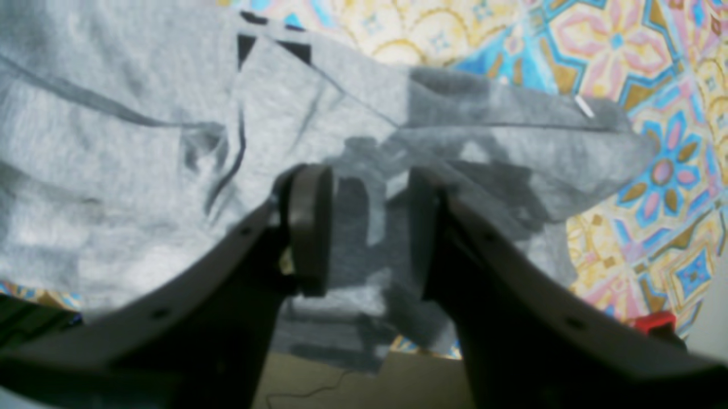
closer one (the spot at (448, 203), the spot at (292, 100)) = The spot at (448, 203)
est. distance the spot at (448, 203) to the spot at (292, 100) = 10.5 centimetres
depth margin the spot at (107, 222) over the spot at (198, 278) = 11.0 centimetres
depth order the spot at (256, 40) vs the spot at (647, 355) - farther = The spot at (256, 40)
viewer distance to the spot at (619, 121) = 18.2 centimetres
